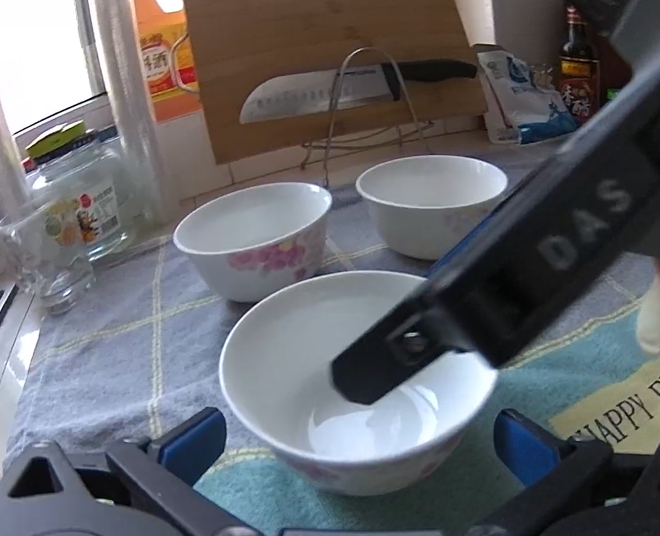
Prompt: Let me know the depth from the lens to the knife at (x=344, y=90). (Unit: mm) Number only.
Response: 460

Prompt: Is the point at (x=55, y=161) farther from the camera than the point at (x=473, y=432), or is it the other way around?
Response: point at (x=55, y=161)

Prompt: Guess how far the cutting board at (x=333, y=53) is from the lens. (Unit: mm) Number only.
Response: 460

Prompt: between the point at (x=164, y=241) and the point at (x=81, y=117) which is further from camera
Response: point at (x=81, y=117)

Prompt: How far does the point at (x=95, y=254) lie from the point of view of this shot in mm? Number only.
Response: 415

